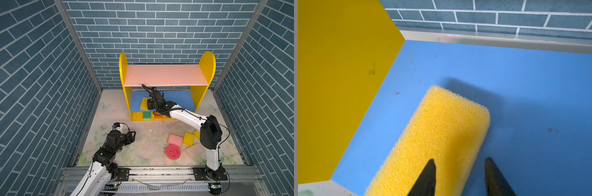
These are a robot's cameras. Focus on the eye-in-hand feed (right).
Aligning the TCP with the yellow sponge at (440,139) requires a shift to the left.
The axial distance from the jaws to the yellow sponge at (440,139) is 24 mm.
